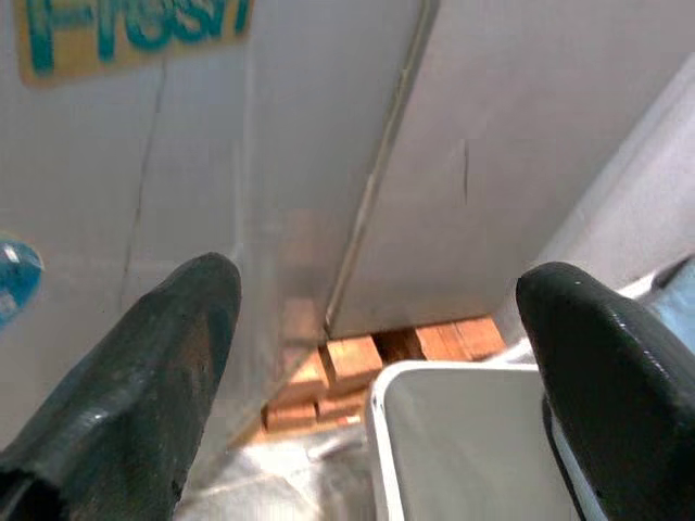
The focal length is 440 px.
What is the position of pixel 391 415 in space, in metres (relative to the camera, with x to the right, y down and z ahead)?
(0.049, 0.179, 0.487)

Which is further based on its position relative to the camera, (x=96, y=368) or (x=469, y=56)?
(x=469, y=56)

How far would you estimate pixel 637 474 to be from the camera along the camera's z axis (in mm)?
65

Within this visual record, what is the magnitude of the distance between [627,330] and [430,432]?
453 mm

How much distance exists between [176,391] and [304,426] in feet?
2.783

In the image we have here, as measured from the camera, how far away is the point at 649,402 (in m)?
0.062

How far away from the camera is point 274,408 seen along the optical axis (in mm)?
804

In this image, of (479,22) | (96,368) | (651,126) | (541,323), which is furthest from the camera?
(651,126)

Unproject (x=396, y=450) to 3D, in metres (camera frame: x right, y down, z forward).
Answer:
(0.052, 0.207, 0.460)

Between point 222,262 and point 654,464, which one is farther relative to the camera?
point 222,262

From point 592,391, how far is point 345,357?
0.731 metres

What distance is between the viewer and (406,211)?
23.64 inches

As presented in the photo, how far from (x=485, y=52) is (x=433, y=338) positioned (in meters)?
0.551

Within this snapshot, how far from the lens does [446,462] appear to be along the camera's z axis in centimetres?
45.9

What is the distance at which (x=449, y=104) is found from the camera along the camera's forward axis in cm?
49.2

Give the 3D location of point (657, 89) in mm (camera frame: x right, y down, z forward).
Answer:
(426, -226, 603)

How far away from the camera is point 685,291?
412 millimetres

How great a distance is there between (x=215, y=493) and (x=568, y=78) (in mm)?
834

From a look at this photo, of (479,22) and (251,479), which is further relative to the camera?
(251,479)

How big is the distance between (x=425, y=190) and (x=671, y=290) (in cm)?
29.0

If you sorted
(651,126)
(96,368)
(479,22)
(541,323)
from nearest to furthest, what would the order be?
1. (96,368)
2. (541,323)
3. (479,22)
4. (651,126)

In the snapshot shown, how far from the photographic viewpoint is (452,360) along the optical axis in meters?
0.834

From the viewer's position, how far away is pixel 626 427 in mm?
68
